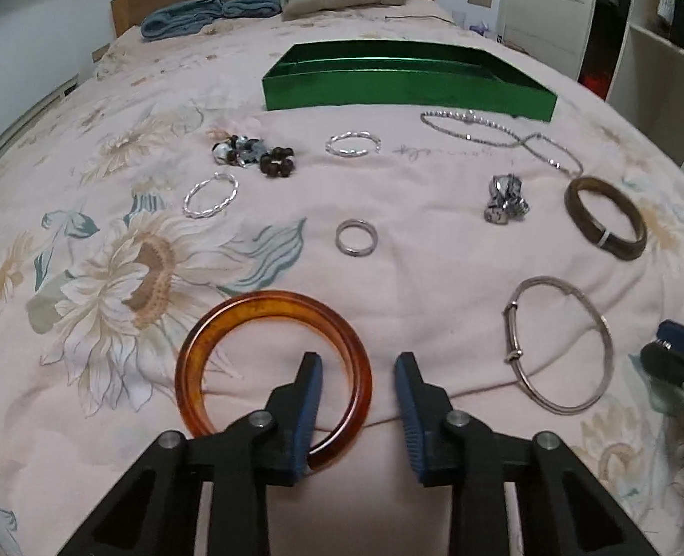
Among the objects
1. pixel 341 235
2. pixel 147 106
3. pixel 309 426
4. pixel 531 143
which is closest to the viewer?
pixel 309 426

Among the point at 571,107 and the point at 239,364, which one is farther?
the point at 571,107

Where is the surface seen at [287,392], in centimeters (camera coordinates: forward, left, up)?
(9.1, 1.7, -3.6)

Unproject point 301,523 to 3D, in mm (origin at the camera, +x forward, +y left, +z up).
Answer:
(79, 15, -83)

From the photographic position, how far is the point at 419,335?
11.9 cm

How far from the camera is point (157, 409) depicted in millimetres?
101

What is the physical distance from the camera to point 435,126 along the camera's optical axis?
0.727 feet

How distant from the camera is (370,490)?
0.09m

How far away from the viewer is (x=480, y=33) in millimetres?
1127

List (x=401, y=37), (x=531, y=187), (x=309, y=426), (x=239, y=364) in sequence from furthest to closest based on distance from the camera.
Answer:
1. (x=401, y=37)
2. (x=531, y=187)
3. (x=239, y=364)
4. (x=309, y=426)

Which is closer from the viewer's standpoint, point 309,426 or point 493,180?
point 309,426

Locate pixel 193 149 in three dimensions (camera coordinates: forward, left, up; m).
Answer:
(0.216, 0.124, 0.105)

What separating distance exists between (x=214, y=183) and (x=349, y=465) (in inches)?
7.10

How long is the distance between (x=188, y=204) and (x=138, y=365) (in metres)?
0.10

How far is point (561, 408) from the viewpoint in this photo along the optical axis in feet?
0.31

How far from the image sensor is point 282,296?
123 millimetres

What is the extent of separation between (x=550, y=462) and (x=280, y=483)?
0.07 m

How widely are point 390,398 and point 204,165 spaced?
19.9 cm

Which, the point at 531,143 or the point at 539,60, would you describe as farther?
the point at 539,60

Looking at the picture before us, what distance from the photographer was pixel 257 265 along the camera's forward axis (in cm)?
14.1

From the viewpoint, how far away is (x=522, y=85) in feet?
0.92

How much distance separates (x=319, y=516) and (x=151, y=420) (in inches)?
2.97

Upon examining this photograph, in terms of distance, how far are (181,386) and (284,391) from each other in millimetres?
45
